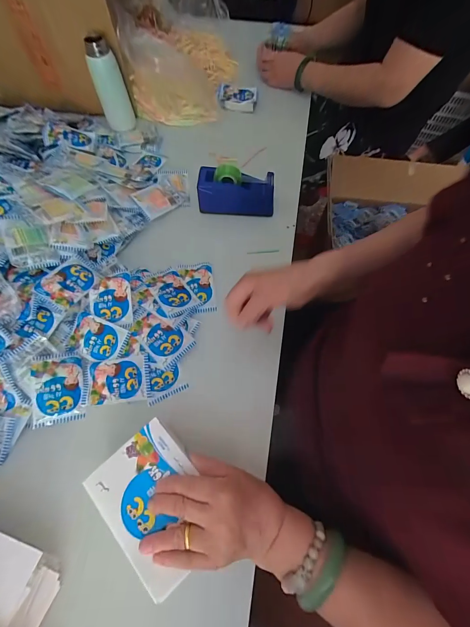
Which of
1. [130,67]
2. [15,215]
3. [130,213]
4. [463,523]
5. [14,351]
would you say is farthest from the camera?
[130,67]

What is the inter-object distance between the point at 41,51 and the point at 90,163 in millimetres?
265

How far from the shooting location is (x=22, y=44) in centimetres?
59.9

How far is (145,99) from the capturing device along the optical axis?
69.4cm

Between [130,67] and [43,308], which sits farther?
[130,67]

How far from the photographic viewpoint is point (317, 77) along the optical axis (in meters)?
0.75

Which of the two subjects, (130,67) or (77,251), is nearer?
(77,251)

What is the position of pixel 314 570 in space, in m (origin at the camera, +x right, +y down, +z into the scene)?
(0.076, 0.247, 0.275)

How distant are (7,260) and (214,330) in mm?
337

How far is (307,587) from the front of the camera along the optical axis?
274 millimetres

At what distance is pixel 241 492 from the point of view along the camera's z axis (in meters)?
0.29

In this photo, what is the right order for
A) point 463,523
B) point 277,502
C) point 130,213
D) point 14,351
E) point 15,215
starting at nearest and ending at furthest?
point 463,523 → point 277,502 → point 14,351 → point 15,215 → point 130,213

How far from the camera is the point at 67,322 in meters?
0.46

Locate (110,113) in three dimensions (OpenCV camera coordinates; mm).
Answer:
(-299, -479, 685)

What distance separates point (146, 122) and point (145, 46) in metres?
0.15

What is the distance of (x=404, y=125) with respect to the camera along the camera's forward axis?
0.75m

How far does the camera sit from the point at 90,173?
56.4cm

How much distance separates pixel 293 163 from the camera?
0.94 metres

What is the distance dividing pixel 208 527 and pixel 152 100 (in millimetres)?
841

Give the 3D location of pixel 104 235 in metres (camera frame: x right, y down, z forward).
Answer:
(-0.229, -0.138, 0.504)

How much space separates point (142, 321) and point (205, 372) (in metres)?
0.13

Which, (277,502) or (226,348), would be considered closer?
(277,502)

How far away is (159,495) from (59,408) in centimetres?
20.4
